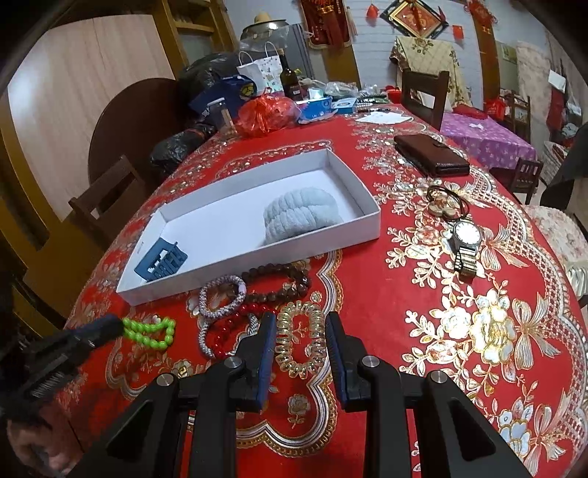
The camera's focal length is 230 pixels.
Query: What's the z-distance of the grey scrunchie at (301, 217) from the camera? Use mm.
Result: Its depth is about 209mm.
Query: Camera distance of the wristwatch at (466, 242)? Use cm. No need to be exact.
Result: It's roughly 18cm from the lens.
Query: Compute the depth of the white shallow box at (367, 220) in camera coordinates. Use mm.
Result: The depth is 207mm.
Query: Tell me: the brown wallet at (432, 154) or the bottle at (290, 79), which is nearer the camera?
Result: It's the brown wallet.
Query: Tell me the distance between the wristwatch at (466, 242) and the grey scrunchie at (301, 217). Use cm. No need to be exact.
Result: approx 17cm
